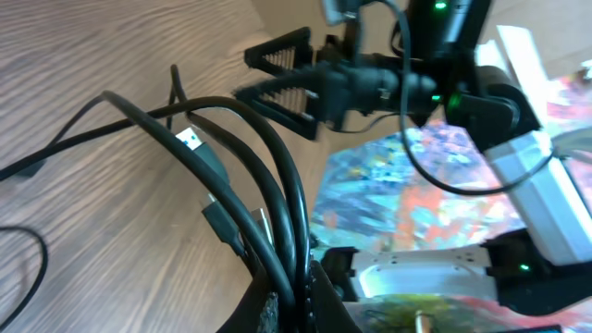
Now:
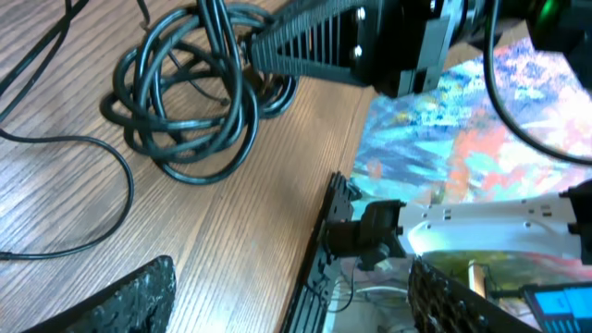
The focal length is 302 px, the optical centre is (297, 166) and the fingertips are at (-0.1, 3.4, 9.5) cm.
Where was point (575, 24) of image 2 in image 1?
[465, 109]
